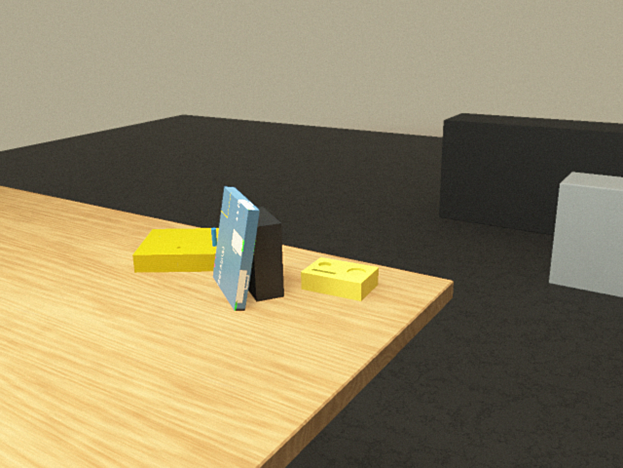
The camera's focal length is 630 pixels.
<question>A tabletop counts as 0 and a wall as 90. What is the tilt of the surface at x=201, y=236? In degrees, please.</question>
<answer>0°</answer>
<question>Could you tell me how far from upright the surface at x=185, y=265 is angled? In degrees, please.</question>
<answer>0°</answer>
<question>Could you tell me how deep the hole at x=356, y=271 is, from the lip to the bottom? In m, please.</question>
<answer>0.004 m</answer>
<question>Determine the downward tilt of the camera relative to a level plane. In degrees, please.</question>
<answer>19°</answer>
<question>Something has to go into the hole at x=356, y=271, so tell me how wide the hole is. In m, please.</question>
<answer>0.027 m</answer>
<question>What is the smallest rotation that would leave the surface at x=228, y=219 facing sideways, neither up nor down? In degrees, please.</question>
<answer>11°</answer>
